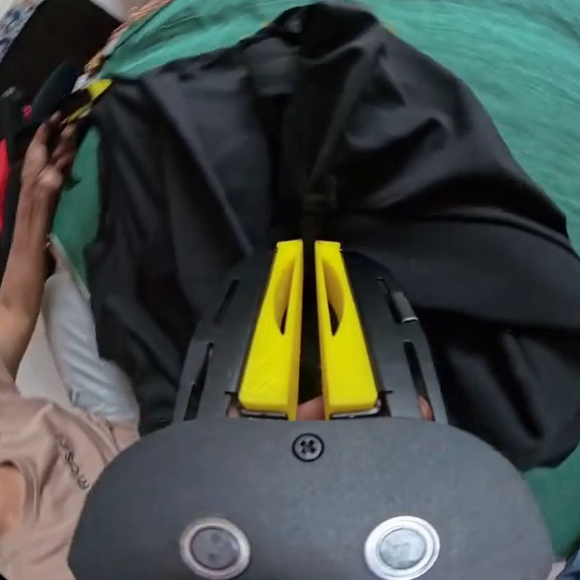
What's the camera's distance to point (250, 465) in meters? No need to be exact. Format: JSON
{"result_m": 0.05}

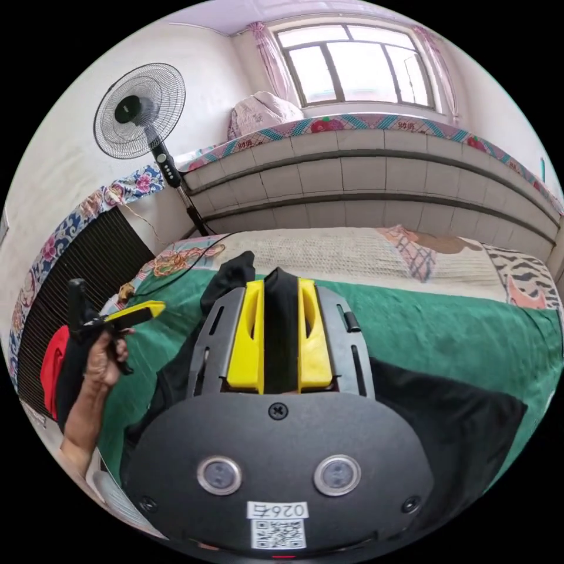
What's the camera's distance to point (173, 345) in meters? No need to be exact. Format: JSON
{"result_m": 0.52}

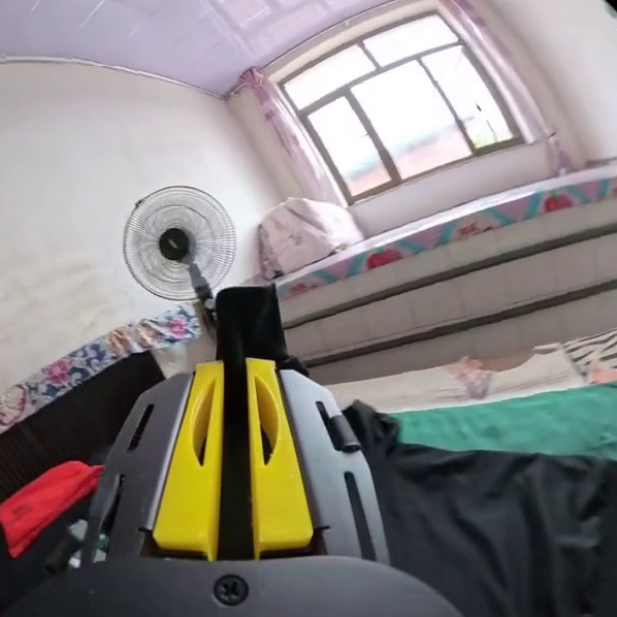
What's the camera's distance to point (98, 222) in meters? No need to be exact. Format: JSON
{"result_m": 1.81}

